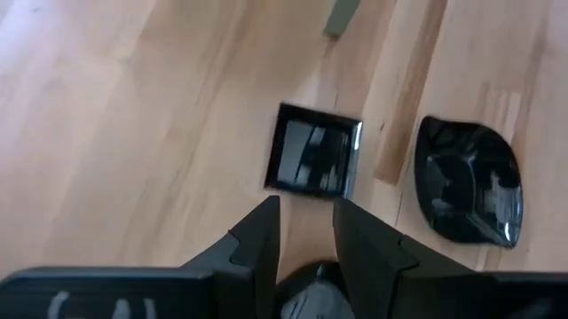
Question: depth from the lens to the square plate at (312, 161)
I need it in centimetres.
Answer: Roughly 21.2 cm.

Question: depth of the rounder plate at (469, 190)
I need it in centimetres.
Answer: Roughly 21.8 cm.

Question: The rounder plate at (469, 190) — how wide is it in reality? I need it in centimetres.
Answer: Somewhere near 8.4 cm.

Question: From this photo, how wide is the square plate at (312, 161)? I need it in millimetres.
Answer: 65 mm

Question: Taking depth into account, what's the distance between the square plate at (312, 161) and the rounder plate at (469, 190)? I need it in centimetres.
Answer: Around 12.3 cm, point to point.

